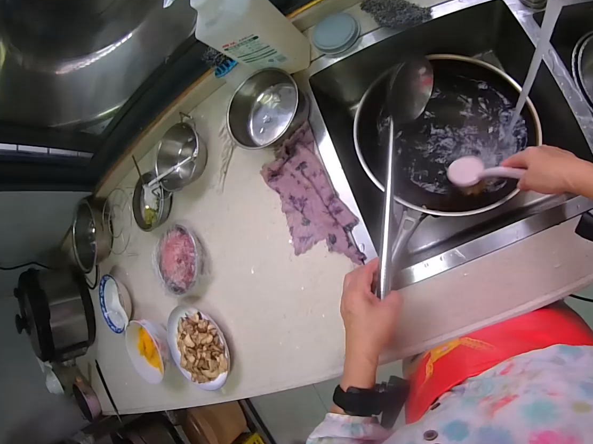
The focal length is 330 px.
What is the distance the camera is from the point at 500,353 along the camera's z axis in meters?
0.280

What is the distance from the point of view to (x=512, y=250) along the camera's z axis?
36.8cm

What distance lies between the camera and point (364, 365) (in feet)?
1.159

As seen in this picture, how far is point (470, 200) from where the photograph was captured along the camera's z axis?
1.662ft

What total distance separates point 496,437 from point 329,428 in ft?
0.731

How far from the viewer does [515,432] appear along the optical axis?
145mm

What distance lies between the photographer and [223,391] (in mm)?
614

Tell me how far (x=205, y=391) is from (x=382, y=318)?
472 millimetres

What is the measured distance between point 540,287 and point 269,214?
435 mm

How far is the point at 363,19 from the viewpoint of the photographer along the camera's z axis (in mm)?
478

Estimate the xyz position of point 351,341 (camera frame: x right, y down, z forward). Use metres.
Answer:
(0.061, 0.144, 0.372)

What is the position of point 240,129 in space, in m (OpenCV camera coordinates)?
(-0.103, -0.154, 0.542)

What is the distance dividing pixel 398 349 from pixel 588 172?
35.5cm

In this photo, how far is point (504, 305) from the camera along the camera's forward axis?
372mm

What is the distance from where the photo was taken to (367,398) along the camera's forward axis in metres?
0.352

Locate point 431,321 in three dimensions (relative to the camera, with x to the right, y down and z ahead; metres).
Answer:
(0.185, 0.141, 0.417)
